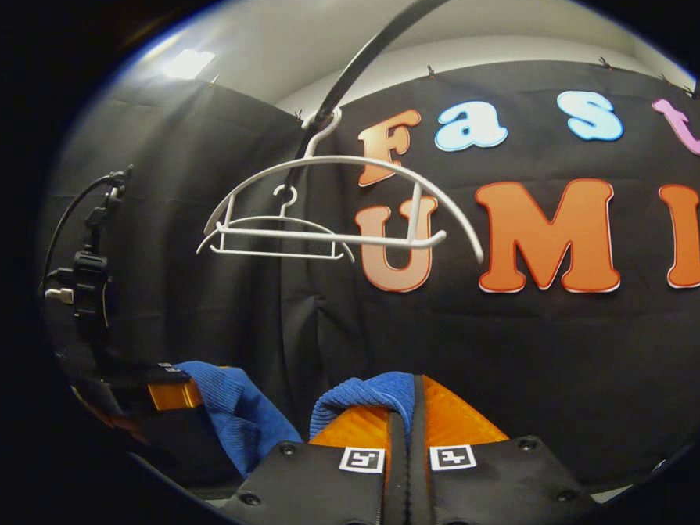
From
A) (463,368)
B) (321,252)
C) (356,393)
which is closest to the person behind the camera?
(356,393)

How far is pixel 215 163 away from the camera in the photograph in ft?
2.605

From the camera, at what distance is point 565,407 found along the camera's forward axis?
358 millimetres

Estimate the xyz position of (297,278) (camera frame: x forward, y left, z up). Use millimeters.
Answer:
(1010, 216, -74)

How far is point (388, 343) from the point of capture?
2.607ft

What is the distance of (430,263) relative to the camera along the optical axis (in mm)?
697

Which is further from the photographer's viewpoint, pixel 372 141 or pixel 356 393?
pixel 372 141

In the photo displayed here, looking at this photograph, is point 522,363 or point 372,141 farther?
point 372,141

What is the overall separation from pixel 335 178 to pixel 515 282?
2.663 ft

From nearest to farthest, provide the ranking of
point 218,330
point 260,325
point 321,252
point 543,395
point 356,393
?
point 356,393 → point 543,395 → point 218,330 → point 260,325 → point 321,252

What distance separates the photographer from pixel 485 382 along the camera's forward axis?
537mm

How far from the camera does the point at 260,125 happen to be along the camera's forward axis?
933 mm

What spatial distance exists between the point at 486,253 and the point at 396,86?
929 millimetres

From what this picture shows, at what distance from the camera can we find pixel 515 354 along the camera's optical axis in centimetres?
49.4

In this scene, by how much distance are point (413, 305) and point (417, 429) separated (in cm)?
67.9

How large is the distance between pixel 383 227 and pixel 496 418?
30.23 inches

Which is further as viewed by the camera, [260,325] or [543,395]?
[260,325]

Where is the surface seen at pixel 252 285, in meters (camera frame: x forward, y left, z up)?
(0.880, 0.366, -0.090)

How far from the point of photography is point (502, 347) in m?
0.521

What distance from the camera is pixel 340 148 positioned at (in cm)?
99.6

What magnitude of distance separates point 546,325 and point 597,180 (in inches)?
17.70

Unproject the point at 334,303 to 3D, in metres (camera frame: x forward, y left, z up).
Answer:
(0.982, 0.065, -0.181)

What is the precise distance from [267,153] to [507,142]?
923 mm
